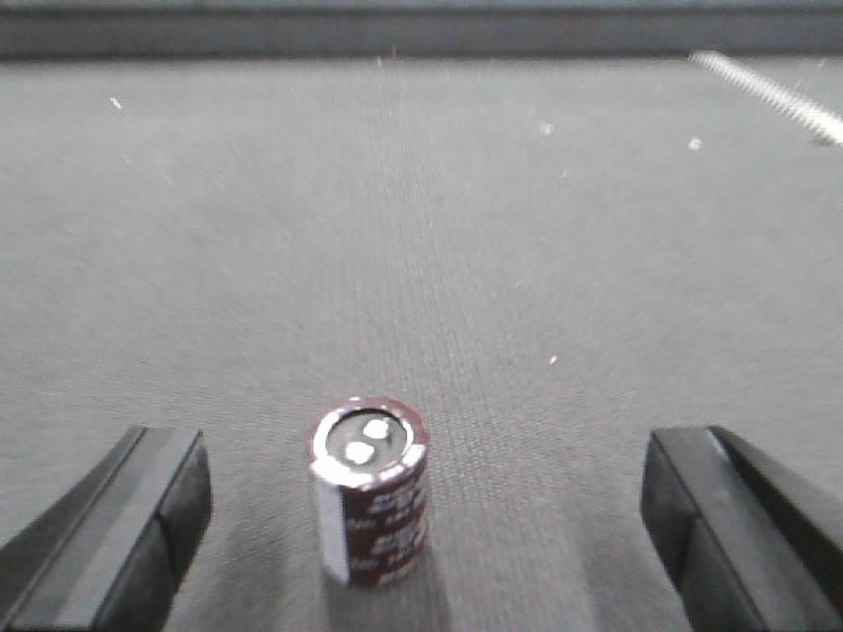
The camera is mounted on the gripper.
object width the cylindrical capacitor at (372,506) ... 2.9 cm.
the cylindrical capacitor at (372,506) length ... 4.9 cm.
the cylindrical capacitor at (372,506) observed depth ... 15.2 cm.
